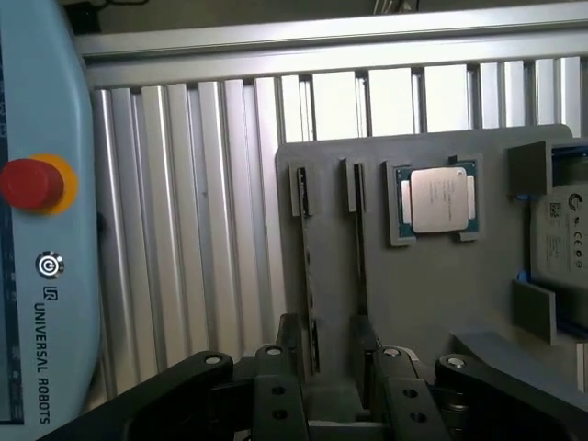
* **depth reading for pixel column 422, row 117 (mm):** 259
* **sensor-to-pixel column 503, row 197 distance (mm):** 252
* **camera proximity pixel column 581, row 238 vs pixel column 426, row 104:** pixel column 581, row 238
